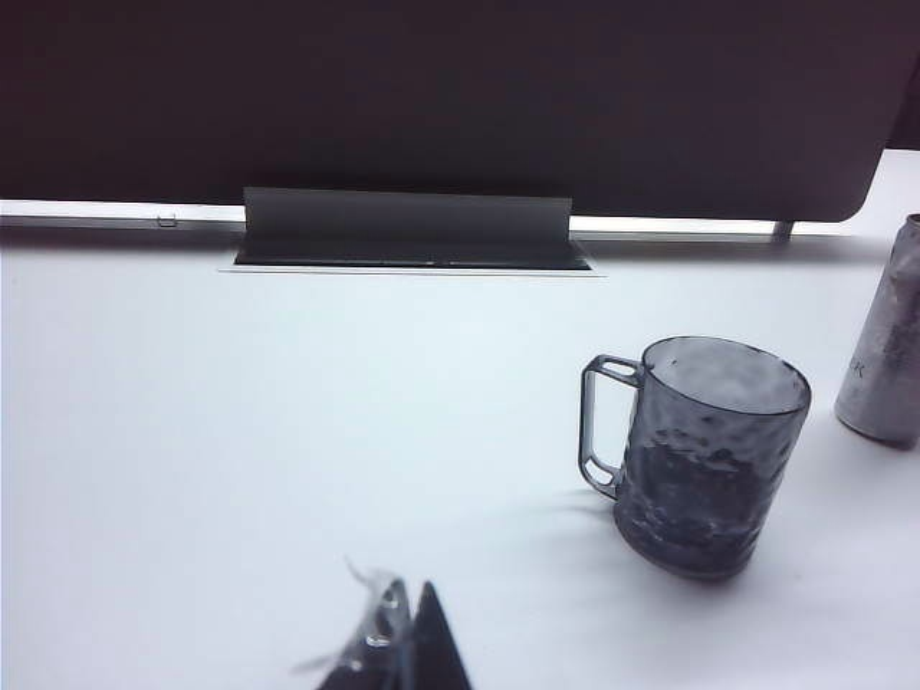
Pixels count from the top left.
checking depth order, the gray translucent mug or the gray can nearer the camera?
The gray translucent mug is closer to the camera.

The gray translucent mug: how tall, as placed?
It stands 9.7 cm high.

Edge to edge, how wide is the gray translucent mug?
That'd be about 10.1 cm.

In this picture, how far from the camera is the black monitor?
Around 76.2 cm.

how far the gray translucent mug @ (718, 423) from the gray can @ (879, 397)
About 22.4 cm.

